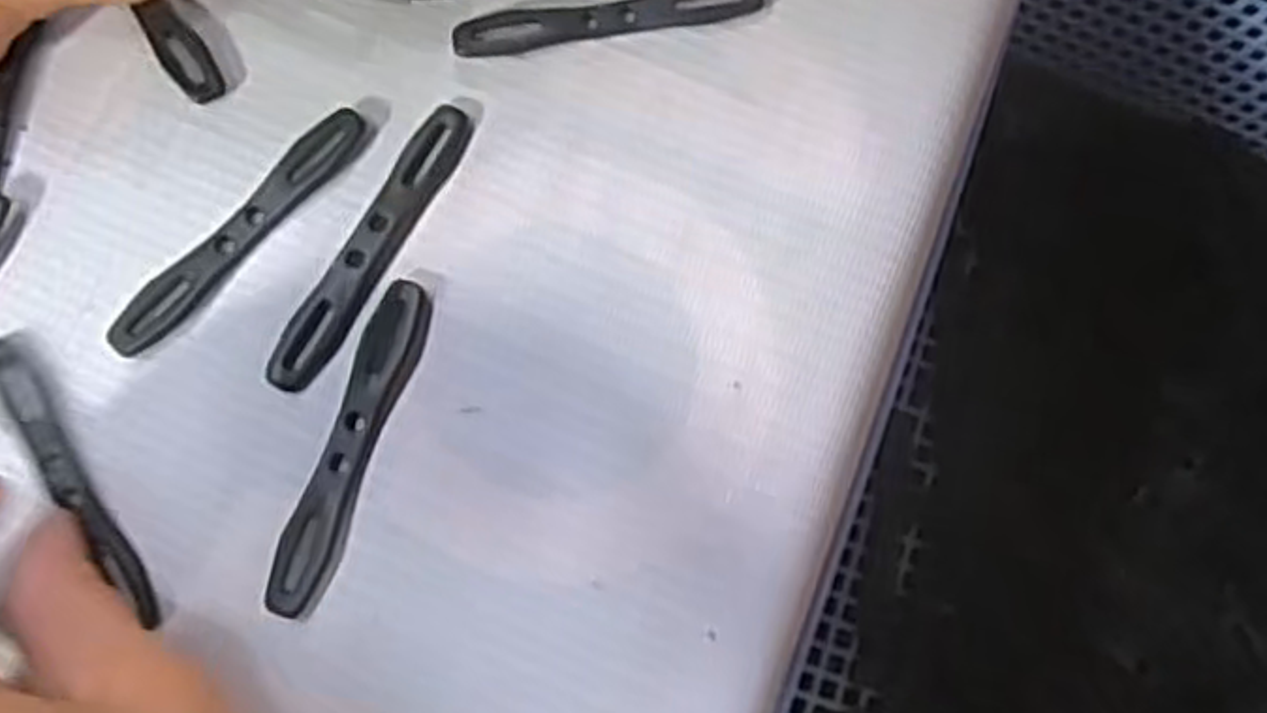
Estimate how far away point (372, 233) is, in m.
0.270
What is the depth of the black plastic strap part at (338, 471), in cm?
25.9
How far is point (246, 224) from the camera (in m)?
0.272
